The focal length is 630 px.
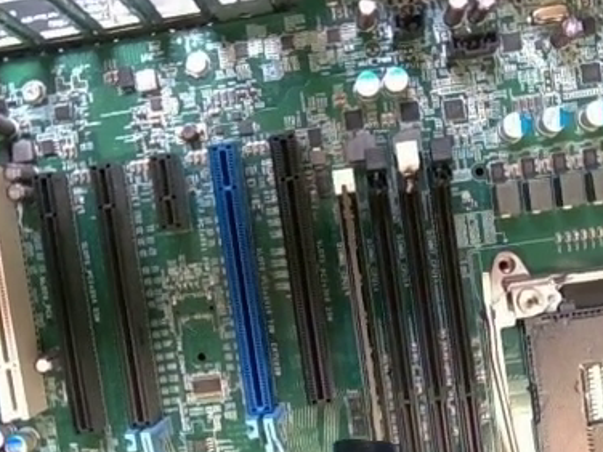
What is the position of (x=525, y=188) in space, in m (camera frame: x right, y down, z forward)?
(0.074, -0.012, 0.208)

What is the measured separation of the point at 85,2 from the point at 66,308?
98 millimetres

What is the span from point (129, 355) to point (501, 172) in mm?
139

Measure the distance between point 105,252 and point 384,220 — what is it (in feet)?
0.31

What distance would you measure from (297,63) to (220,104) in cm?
3.0

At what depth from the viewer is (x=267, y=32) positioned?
0.22 meters

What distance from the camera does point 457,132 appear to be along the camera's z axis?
0.21 m

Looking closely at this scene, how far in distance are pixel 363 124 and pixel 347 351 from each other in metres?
0.08

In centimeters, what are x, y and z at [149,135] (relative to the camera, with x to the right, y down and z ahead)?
(-5.2, -3.1, 22.2)

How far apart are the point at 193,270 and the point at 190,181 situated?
3.0cm

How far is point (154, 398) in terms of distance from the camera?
214 millimetres

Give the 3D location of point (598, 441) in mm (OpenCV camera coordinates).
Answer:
(100, 72, 204)

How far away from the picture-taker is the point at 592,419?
0.21 meters

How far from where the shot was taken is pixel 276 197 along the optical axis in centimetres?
21.8

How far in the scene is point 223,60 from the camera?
22.1 cm

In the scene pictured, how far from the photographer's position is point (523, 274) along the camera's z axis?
0.687 feet

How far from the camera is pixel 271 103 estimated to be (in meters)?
0.22

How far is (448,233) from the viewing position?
20.8 cm
